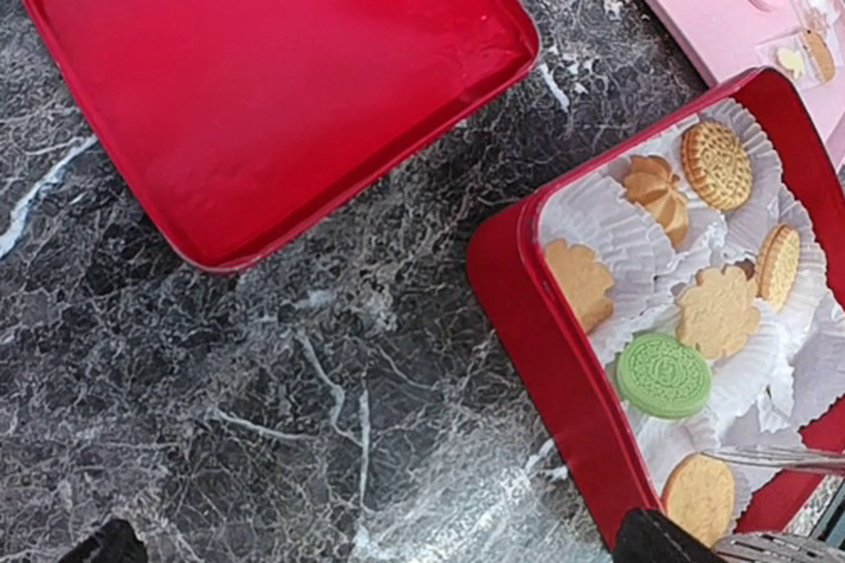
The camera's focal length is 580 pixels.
Which way, right or left, is the correct direction to pan the camera to centre the red lid?
=> left
Is the right half of the image free of the red lid?
=> yes
